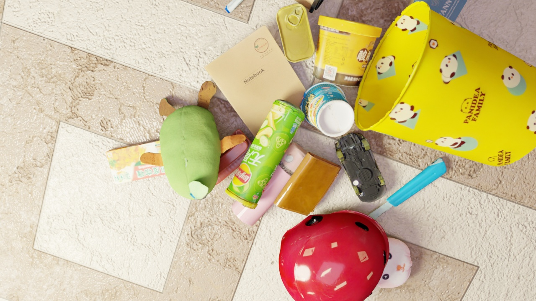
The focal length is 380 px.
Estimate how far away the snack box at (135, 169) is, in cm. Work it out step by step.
Edges: (107, 159), (160, 149)
Actual span across the view ~ 12.0 cm
Span in the image = sqrt((160 - 107)**2 + (159 - 149)**2) = 54 px
Depth = focal length * actual span / span in the image = 380 * 12.0 / 54 = 84.4 cm
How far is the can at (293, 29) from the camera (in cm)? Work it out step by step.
Edges: (289, 5), (301, 61)
Actual span across the view ~ 11.1 cm
Span in the image = sqrt((301 - 289)**2 + (61 - 5)**2) = 57 px
Depth = focal length * actual span / span in the image = 380 * 11.1 / 57 = 74.0 cm
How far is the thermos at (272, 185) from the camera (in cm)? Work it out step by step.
Edges: (304, 150), (238, 219)
Actual span across the view ~ 20.6 cm
Span in the image = sqrt((304 - 238)**2 + (219 - 150)**2) = 95 px
Depth = focal length * actual span / span in the image = 380 * 20.6 / 95 = 82.4 cm
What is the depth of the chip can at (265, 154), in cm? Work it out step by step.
Edges: (292, 104), (238, 201)
Actual span across the view ~ 22.2 cm
Span in the image = sqrt((292 - 238)**2 + (201 - 104)**2) = 111 px
Depth = focal length * actual span / span in the image = 380 * 22.2 / 111 = 76.0 cm
